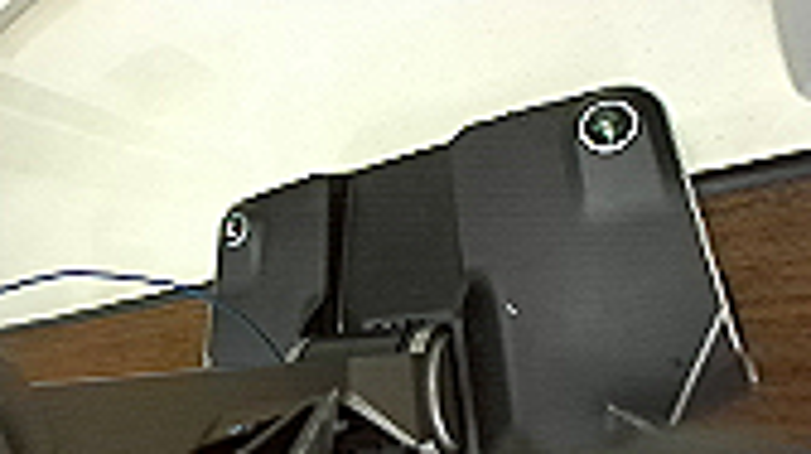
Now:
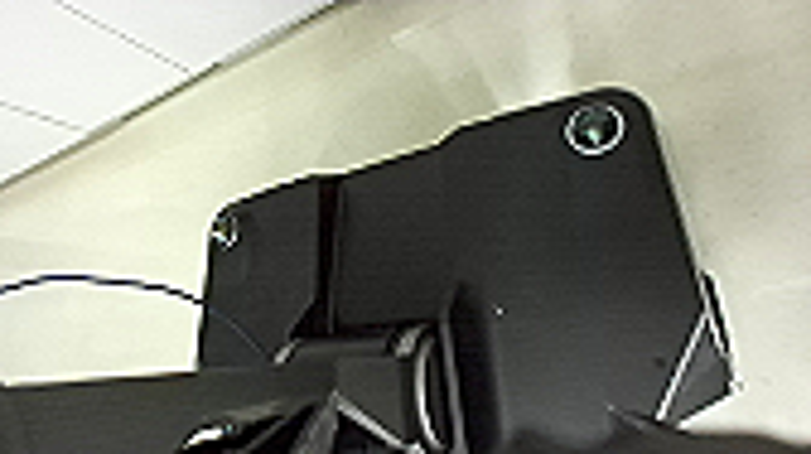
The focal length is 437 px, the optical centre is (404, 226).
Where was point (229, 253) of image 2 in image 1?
[238, 251]
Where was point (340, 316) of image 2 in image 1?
[350, 314]
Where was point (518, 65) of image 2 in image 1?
[527, 62]
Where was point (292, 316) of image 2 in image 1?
[301, 314]
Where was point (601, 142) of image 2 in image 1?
[614, 138]
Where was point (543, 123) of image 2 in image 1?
[554, 119]
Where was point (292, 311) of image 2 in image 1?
[301, 309]
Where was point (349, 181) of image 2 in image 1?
[356, 180]
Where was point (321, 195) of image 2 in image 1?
[330, 194]
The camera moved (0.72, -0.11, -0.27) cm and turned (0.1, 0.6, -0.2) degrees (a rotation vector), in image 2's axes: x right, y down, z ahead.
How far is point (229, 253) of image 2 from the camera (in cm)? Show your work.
Same point in image 1: (238, 251)
Lens distortion: small
Without the rotation = (238, 251) rotated by (-0.1, -0.6, 0.2) degrees = (233, 251)
Parallax in x = 233 - 229 = 4 px, too small to triangulate
Estimated depth ~ 67.5 cm
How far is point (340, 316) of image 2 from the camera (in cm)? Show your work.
Same point in image 1: (350, 314)
Lens distortion: small
Without the rotation = (350, 314) rotated by (-0.1, -0.6, 0.2) degrees = (345, 315)
Parallax in x = 345 - 340 = 5 px, too small to triangulate
Estimated depth ~ 57.8 cm
